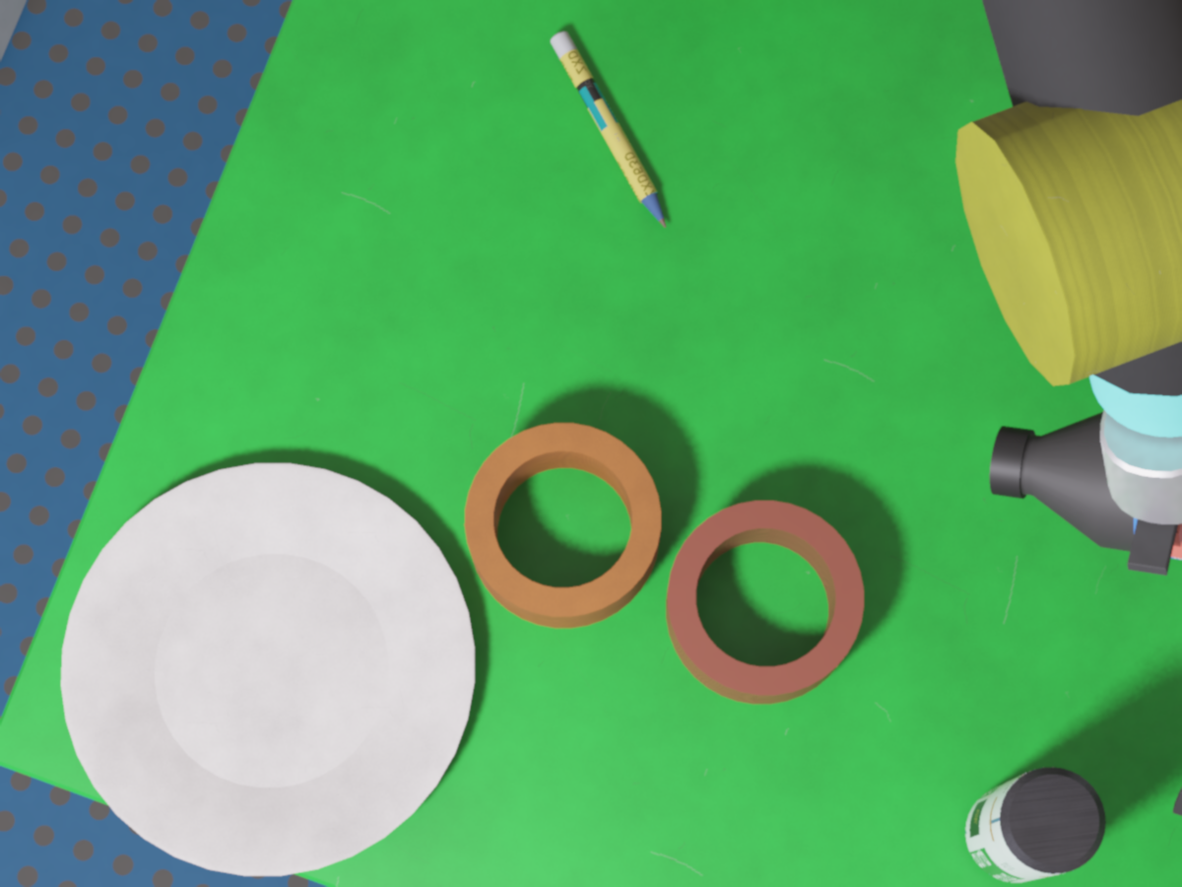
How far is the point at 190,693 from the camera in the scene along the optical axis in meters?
1.42

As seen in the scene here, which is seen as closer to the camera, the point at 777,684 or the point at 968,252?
the point at 777,684

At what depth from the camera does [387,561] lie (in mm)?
1422

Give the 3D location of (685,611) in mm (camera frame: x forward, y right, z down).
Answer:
(1378, 51, 91)

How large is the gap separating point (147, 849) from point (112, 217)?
23.21 inches

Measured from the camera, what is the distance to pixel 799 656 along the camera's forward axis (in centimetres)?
142.1

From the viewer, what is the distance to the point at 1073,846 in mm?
1266

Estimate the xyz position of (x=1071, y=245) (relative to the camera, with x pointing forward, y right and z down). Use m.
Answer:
(0.843, 0.159, -0.065)

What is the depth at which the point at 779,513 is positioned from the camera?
54.68 inches

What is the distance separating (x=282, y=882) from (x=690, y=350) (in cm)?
98.3

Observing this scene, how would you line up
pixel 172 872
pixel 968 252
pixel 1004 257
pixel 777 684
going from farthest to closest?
1. pixel 172 872
2. pixel 968 252
3. pixel 777 684
4. pixel 1004 257

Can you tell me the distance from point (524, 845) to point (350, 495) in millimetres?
217

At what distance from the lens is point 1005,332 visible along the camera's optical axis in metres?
1.46

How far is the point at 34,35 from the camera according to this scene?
7.979 feet

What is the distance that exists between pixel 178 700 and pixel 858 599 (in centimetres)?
38.0

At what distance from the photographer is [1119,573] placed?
4.689 feet

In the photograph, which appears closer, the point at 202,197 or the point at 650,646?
the point at 650,646
